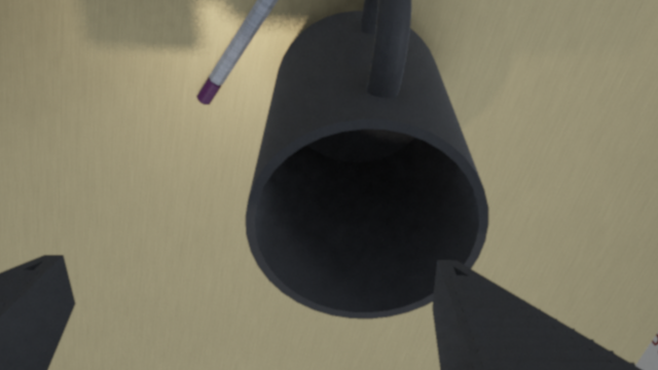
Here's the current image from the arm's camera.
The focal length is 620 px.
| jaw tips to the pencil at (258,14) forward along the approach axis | 127 mm. |
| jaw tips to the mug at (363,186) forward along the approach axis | 110 mm. |
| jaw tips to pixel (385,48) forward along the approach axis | 41 mm. |
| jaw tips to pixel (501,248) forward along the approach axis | 139 mm. |
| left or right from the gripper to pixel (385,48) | Right. |
